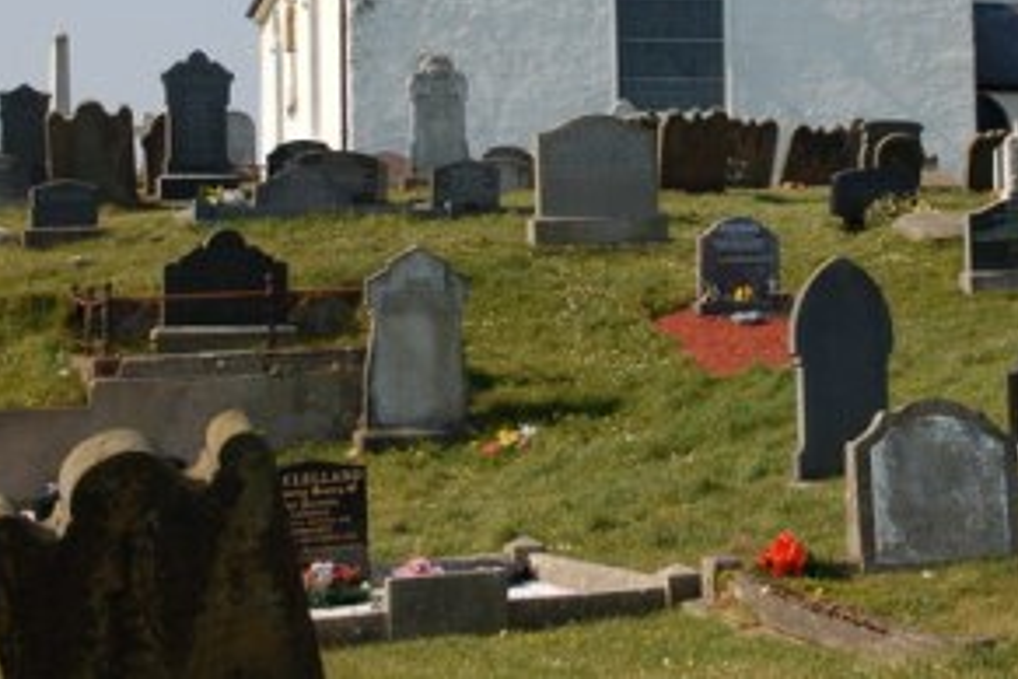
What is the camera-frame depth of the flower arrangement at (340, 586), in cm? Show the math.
Edge pixels: (303, 585), (369, 585)
Physical size across the line of sight ~ 37.3 cm
Size in the image = 369 - 303 = 66 px
Focal length ~ 2460 px
Depth = focal length * physical size / size in the image = 2460 * 37.3 / 66 = 1390.3 cm
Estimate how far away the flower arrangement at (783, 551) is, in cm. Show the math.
Edge pixels: (757, 558), (811, 558)
Physical size across the line of sight ~ 28.6 cm
Size in the image = 811 - 757 = 54 px
Depth = focal length * physical size / size in the image = 2460 * 28.6 / 54 = 1302.9 cm
